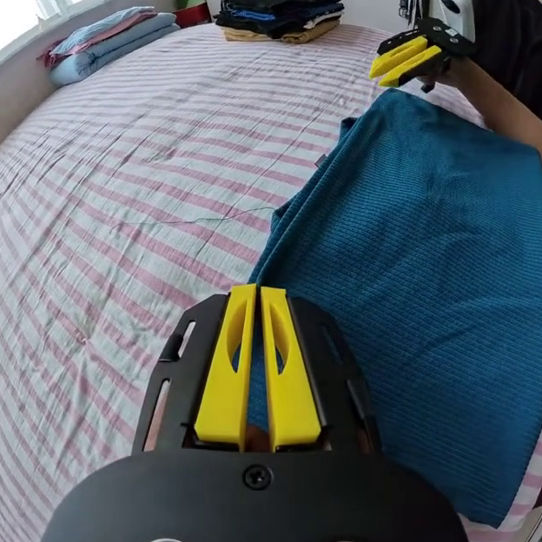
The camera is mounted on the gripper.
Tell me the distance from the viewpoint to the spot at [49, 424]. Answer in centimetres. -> 18.3 cm.
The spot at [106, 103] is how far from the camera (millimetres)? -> 519 mm.
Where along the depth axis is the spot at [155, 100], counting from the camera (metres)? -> 0.467 m.
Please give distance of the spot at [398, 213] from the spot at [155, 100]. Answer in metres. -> 0.583 m.
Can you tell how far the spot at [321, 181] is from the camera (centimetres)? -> 27.1 cm.
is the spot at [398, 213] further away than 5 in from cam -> Yes.
